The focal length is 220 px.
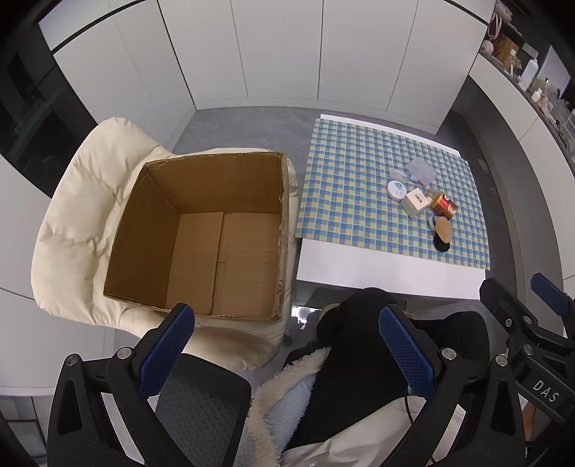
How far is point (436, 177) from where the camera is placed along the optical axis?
1.778 feet

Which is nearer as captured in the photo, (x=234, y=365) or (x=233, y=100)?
(x=234, y=365)

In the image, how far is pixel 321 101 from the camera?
120.6 centimetres

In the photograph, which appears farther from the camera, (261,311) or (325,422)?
(261,311)

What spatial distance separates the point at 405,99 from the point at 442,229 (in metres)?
1.113

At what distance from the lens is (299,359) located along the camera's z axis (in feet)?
1.213

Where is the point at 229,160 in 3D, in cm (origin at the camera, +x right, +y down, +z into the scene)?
(-10.3, -15.2, 37.1)

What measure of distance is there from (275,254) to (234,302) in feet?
0.474

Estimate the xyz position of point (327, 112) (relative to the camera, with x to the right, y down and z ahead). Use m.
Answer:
(0.273, -0.867, 1.259)

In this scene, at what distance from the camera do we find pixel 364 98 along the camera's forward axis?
1118mm

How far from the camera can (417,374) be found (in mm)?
65

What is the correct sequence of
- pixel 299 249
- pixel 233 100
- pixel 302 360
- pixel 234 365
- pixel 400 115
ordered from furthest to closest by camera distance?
pixel 233 100 → pixel 400 115 → pixel 299 249 → pixel 302 360 → pixel 234 365

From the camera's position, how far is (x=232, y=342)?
37.6cm

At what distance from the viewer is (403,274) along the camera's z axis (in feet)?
1.481

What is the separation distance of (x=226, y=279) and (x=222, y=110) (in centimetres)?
134.5

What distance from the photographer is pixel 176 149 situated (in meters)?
1.207

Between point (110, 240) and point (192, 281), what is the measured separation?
0.245 meters
